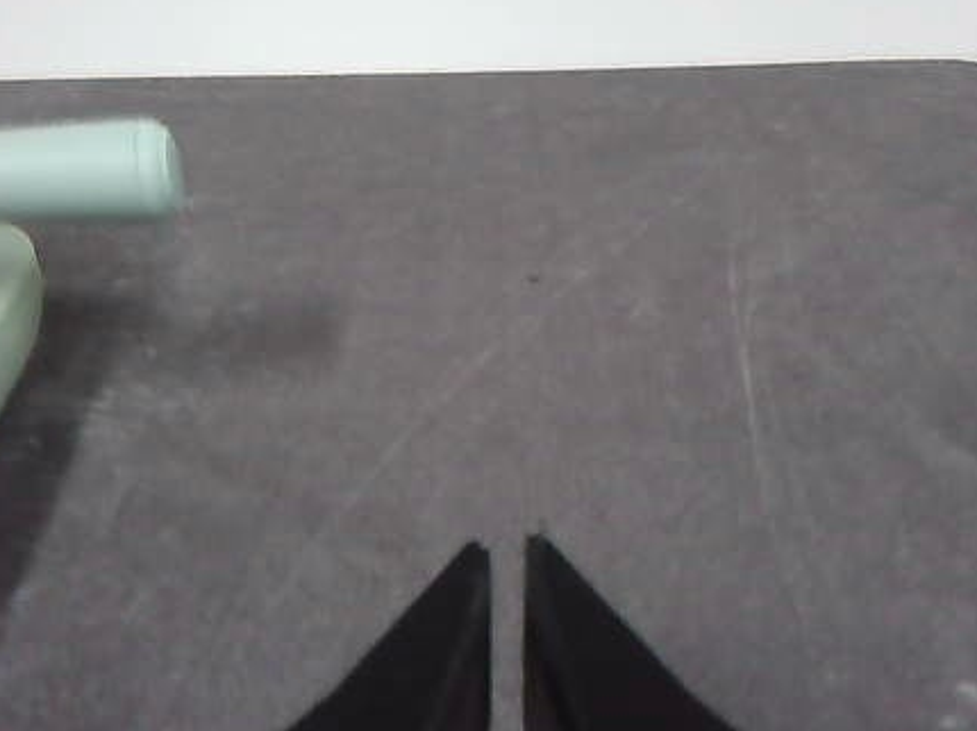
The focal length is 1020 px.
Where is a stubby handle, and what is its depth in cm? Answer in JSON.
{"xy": [112, 169], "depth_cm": 30.2}
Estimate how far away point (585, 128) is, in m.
0.635
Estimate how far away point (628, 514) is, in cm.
34.4
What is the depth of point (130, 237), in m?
0.505
